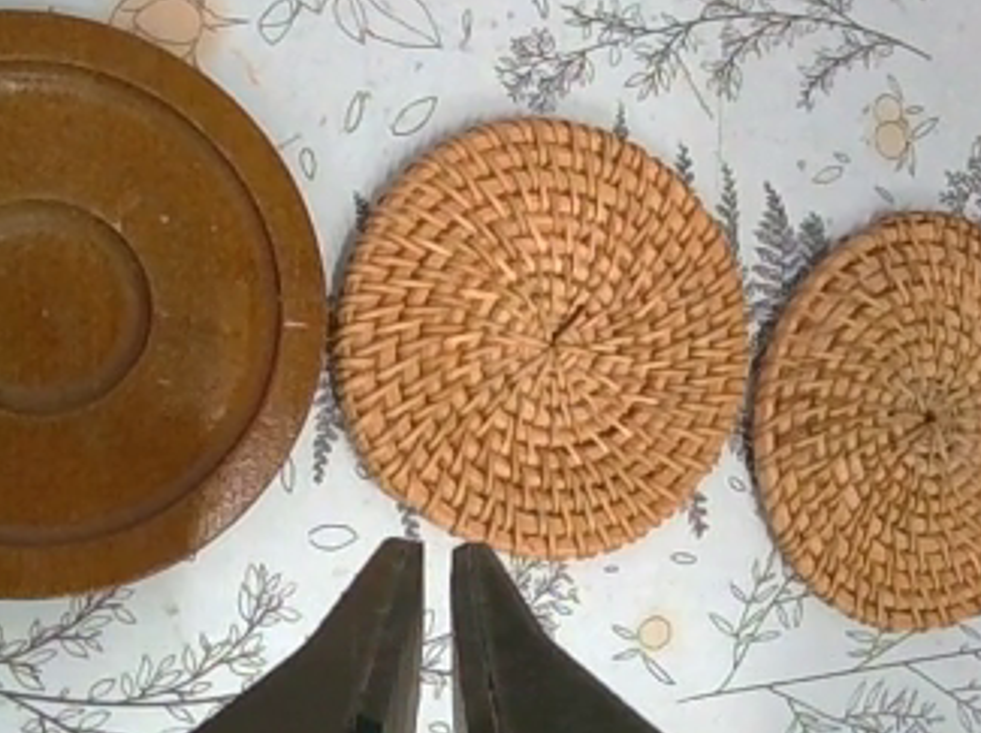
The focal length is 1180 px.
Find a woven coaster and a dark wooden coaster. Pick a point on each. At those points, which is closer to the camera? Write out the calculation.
Woven coaster: pixel (544, 315), depth ≈ 25.8 cm
Dark wooden coaster: pixel (19, 282), depth ≈ 21.9 cm
Comparison: 21.9 < 25.8
Answer: dark wooden coaster
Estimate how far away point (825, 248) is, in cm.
29.3
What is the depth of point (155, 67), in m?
0.222
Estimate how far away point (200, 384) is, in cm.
23.0
